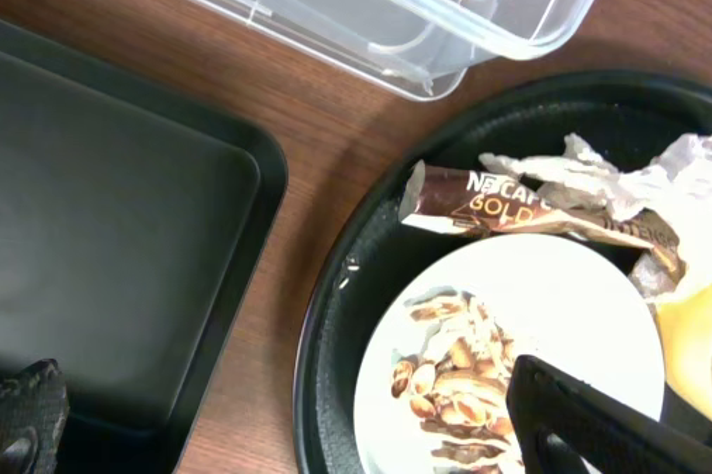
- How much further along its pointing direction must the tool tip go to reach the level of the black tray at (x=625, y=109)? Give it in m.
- 0.209 metres
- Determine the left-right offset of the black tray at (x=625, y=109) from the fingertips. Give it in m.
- 0.205 metres right
